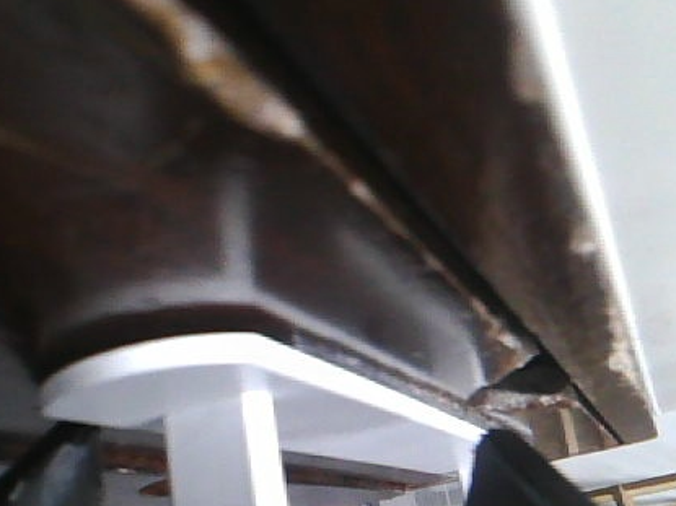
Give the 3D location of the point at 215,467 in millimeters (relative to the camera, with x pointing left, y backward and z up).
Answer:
(16, -103, -28)

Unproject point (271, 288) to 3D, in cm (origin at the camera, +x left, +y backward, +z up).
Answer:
(0.7, -8.4, -0.4)

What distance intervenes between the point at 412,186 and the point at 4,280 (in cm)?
3.7

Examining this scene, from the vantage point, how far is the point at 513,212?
0.260ft

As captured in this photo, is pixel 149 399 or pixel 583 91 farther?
pixel 149 399

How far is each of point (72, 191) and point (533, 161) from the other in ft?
0.13

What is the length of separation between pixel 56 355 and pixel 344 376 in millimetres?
41

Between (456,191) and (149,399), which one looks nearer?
(456,191)

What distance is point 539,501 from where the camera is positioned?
9.5 cm

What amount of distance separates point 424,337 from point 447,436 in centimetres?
6.4

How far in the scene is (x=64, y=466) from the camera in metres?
0.10

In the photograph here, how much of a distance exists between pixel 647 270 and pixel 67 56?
0.11m

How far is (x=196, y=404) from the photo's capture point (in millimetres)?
104

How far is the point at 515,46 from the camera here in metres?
0.05

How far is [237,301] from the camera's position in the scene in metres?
0.09

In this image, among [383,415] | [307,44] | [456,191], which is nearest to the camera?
[307,44]

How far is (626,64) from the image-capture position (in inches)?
2.83

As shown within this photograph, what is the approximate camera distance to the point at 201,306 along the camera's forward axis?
8.4cm

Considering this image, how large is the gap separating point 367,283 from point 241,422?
0.092 feet

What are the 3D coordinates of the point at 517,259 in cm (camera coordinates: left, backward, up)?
(-2.0, -9.2, -0.1)

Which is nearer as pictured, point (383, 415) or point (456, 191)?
point (456, 191)

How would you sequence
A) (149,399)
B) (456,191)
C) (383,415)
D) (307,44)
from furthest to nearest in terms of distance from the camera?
1. (383,415)
2. (149,399)
3. (456,191)
4. (307,44)

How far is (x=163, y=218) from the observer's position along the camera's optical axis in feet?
0.22
